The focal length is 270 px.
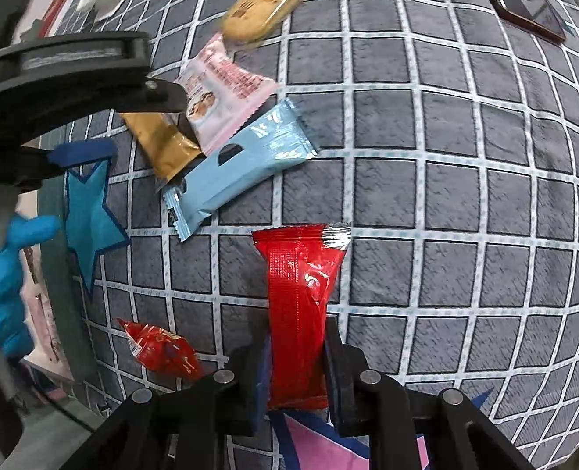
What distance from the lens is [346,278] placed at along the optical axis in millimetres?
159

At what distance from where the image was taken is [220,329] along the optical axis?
7.09 inches

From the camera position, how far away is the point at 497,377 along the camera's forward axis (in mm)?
137

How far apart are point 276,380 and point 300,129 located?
0.14m

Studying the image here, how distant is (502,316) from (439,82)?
0.532 feet

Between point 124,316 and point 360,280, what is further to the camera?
point 124,316

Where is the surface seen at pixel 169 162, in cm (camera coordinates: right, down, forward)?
(-8.3, -5.2, 17.2)

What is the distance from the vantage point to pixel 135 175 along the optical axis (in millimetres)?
190

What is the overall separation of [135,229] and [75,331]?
134 mm

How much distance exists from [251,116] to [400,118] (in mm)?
93

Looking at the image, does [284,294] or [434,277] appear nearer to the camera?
[284,294]

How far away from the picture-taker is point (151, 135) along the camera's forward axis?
0.17 meters

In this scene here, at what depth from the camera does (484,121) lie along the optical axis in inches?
5.17

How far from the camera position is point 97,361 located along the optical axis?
21.8 centimetres

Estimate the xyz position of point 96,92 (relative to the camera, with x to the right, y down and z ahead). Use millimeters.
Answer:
(-82, -63, 82)

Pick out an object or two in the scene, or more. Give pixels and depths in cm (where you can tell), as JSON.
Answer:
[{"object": "small red wrapped snack", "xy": [162, 345], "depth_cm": 17.7}, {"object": "blue packet", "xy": [233, 166], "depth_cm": 16.5}, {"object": "biscuit", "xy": [268, 0]}, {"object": "tan packet", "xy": [162, 144], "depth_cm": 17.2}, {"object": "pink packet", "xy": [224, 87], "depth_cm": 16.0}, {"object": "red snack packet", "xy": [299, 306], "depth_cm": 10.2}]

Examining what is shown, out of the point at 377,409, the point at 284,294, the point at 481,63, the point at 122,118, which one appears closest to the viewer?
the point at 377,409

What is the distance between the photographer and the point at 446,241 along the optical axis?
0.472 feet
